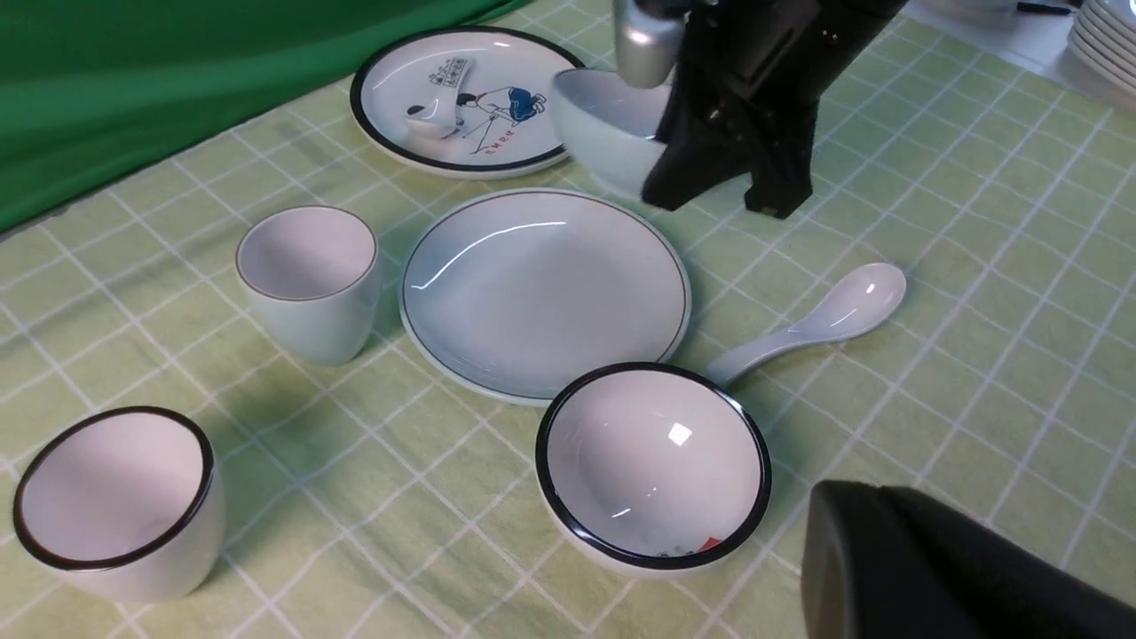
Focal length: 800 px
From the point of view of a person staring straight into this camera, is the cup toward their right or left?

Right.

To tow the cup further from the centre of the photo, which side of it should the rope be tied to, left or right?

Left.

